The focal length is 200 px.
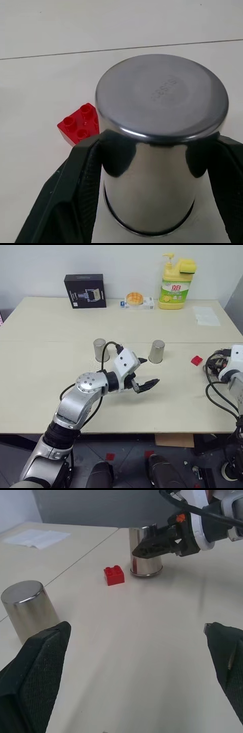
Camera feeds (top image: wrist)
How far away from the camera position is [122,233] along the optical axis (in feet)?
0.365

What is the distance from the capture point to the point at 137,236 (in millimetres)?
110

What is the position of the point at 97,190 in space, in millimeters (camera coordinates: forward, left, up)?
(83, 10, -29)

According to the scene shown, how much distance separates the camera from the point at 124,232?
4.40 inches

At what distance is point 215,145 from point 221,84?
0.082 ft

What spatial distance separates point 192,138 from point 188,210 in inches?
2.32

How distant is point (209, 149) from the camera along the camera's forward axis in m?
0.074

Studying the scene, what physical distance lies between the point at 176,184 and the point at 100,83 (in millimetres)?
52

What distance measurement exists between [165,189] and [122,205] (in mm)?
28

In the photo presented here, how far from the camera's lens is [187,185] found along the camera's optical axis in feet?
0.281

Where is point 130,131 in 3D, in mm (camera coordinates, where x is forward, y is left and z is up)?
(66, -3, -3)

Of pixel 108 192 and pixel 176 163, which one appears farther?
pixel 108 192

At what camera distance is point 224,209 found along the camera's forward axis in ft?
0.242

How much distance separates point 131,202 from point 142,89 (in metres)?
0.055

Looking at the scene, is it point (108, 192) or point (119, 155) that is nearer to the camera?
point (119, 155)

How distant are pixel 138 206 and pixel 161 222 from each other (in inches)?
0.70

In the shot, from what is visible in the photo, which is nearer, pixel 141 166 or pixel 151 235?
pixel 141 166

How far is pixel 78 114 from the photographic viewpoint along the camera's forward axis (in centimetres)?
16.4

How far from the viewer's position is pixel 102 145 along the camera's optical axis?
0.268 ft

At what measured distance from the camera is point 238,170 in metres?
0.065

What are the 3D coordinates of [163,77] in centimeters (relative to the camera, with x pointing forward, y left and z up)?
(8.3, -1.8, 1.8)
